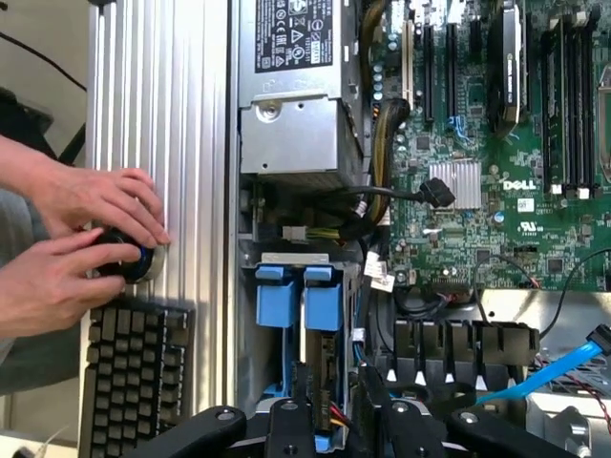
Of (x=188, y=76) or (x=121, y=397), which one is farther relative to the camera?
(x=188, y=76)

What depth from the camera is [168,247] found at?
0.44m

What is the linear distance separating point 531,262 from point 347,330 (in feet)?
0.63

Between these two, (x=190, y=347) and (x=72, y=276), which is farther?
(x=190, y=347)

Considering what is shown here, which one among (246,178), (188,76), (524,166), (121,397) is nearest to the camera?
(246,178)

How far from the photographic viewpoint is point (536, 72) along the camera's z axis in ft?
1.09

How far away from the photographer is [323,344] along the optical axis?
0.782ft

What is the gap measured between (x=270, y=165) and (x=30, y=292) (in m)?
0.27

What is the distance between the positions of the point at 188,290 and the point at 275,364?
0.17 m

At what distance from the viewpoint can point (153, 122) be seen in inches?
17.99

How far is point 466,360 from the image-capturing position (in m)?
0.27

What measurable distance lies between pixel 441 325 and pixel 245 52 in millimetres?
235

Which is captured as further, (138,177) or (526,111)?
(138,177)

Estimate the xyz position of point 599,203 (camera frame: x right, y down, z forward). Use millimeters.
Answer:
(254, -26, 320)

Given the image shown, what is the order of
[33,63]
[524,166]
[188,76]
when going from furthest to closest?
[33,63] > [188,76] > [524,166]

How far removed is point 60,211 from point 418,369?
375 mm

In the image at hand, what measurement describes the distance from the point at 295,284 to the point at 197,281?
0.719ft

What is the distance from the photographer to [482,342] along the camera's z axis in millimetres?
270

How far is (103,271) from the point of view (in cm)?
40.5

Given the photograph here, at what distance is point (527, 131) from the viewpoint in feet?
1.10

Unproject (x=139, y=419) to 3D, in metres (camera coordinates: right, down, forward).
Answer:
(-0.178, 0.201, 0.402)

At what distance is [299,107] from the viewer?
0.23 m

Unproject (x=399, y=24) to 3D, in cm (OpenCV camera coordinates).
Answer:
(9.2, -20.3, 36.1)
